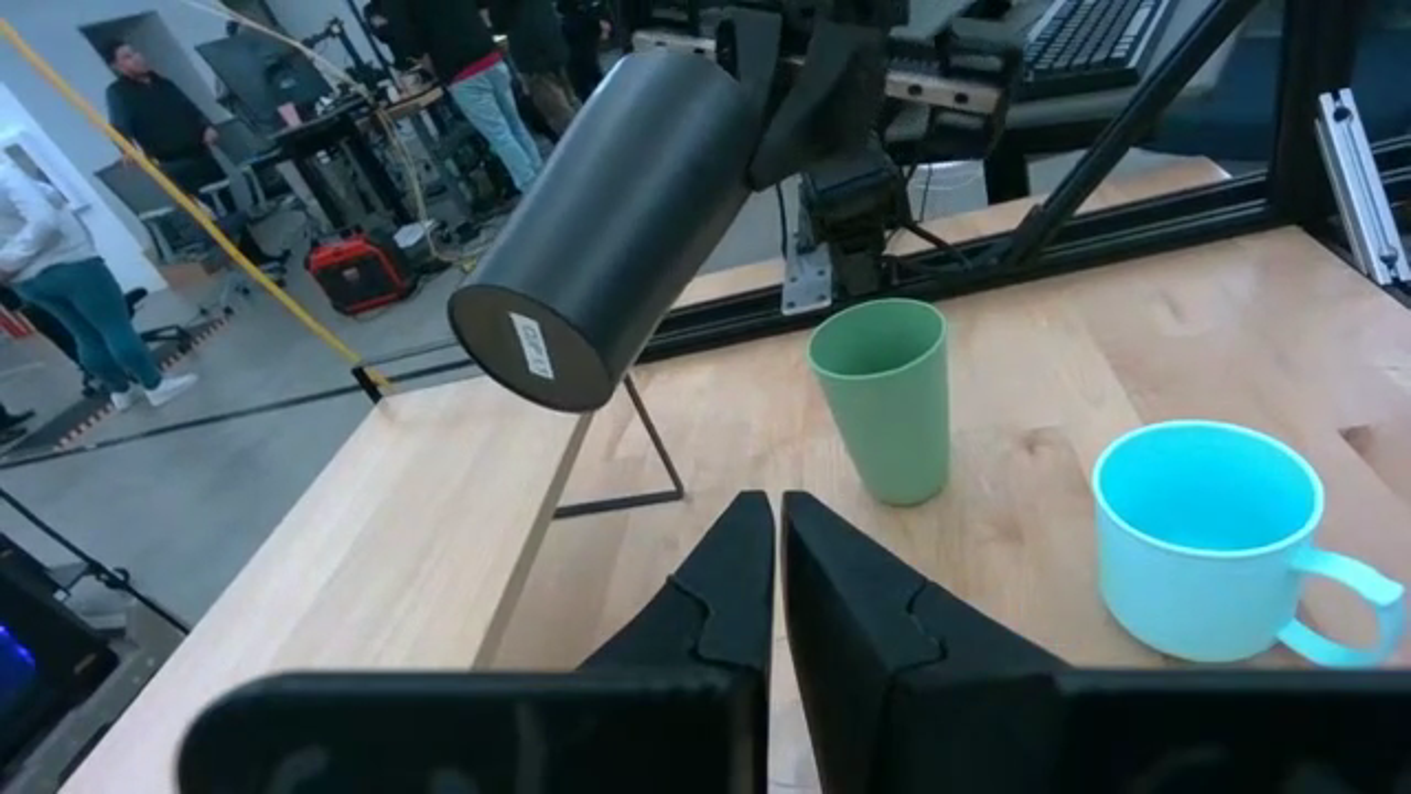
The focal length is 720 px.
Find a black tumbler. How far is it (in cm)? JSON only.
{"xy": [629, 208], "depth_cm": 23.6}
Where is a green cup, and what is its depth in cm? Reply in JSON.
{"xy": [878, 345], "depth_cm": 47.7}
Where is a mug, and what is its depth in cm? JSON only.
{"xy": [1207, 492], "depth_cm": 35.3}
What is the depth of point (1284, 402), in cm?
45.3
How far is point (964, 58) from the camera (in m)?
0.303
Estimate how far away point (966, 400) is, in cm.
55.4
